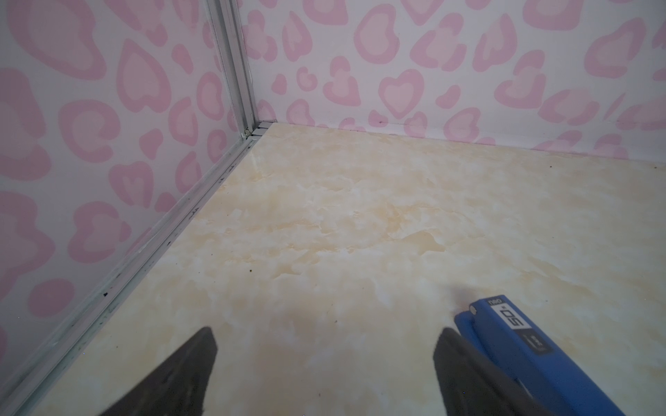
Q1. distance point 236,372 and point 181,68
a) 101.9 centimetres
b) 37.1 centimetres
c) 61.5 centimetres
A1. b

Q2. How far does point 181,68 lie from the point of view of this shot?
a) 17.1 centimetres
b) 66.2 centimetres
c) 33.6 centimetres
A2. c

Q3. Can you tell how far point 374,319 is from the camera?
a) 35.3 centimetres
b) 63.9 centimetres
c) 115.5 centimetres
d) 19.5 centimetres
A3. d

